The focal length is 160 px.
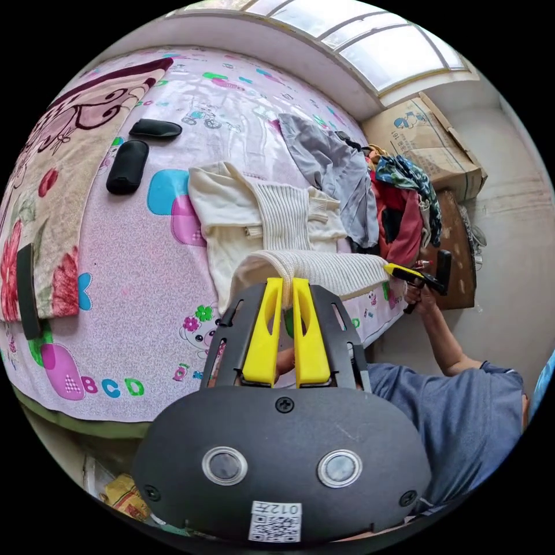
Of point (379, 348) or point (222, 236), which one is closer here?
point (222, 236)

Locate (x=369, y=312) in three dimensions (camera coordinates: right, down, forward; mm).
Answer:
(435, 150, 707)

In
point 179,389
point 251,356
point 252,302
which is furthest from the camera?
point 179,389

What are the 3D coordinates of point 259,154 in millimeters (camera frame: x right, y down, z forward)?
(-66, -424, 446)

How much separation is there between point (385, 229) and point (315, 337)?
2.845ft

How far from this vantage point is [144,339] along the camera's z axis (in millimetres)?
243

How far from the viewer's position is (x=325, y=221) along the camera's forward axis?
0.553 m

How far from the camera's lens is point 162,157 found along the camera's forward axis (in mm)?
277

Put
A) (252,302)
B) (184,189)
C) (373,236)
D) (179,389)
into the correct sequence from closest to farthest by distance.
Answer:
(252,302) < (179,389) < (184,189) < (373,236)

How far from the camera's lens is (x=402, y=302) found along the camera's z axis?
1.054 meters

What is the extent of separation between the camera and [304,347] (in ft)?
0.241

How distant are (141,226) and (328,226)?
571mm

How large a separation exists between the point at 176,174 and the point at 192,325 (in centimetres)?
35.9

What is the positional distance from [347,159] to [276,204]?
1.942ft

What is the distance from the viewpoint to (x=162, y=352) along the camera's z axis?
25.9 centimetres

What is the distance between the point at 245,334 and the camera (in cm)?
7.8

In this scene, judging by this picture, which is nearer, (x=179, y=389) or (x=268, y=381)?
(x=268, y=381)

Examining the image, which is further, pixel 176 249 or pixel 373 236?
pixel 373 236

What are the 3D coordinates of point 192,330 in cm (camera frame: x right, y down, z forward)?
(-18.0, 10.2, 30.1)

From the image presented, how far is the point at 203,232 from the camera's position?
1.058 feet

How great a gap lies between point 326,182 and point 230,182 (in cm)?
43.7

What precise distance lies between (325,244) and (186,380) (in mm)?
571

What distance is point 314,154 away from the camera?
0.608m
